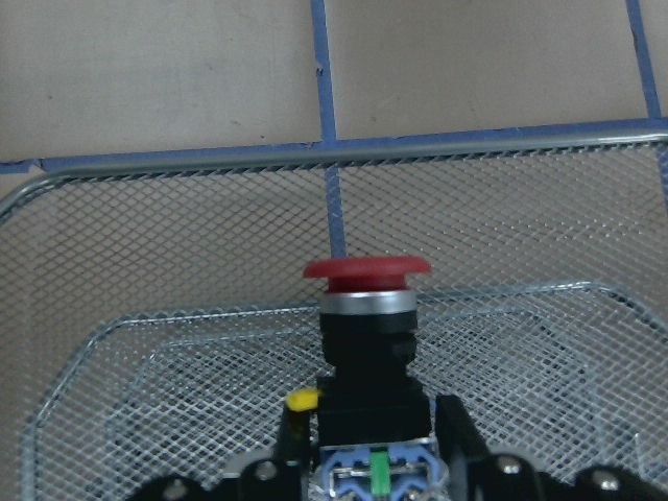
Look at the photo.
which one is more distant point (329, 30) or point (376, 284)
Answer: point (329, 30)
Tell me how far into the scene point (629, 22) sits, measured from the camera. In centimetres, please.
Answer: 34.2 centimetres
How far back from the lens is point (297, 307) in centimetres?
Answer: 29.3 centimetres
